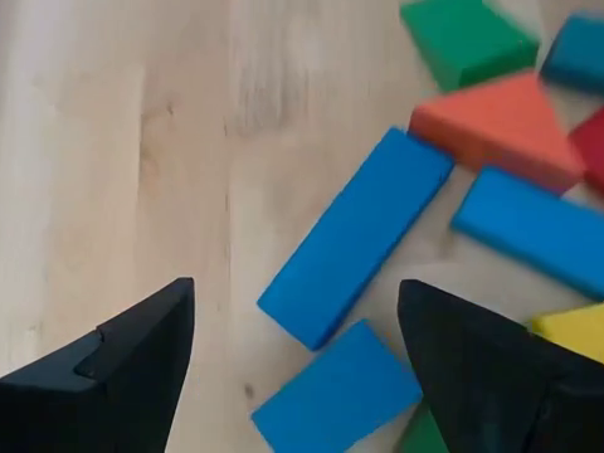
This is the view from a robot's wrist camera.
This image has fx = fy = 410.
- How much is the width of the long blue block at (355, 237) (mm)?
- Close to 29 mm.
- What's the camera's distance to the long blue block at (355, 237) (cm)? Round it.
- 15 cm from the camera.
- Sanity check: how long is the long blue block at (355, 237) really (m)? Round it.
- Around 0.09 m long.
